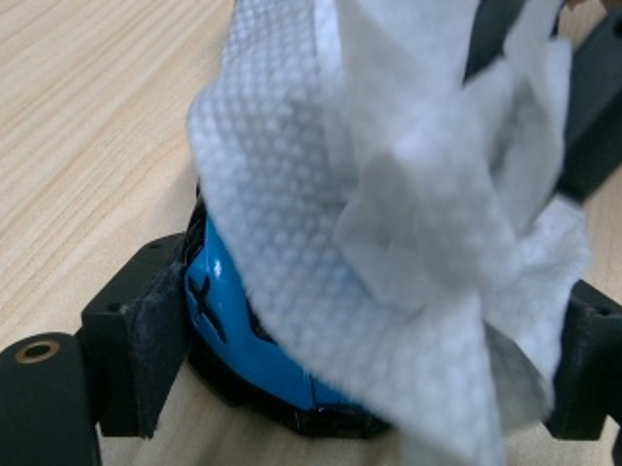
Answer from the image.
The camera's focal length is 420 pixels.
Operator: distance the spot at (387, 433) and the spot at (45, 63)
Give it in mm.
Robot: 169mm
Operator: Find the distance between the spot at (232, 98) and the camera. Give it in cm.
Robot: 8.3cm
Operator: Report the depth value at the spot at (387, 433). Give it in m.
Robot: 0.086m
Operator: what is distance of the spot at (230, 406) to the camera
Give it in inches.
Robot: 3.8in
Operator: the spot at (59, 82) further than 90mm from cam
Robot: yes
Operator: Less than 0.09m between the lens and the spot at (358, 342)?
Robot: yes
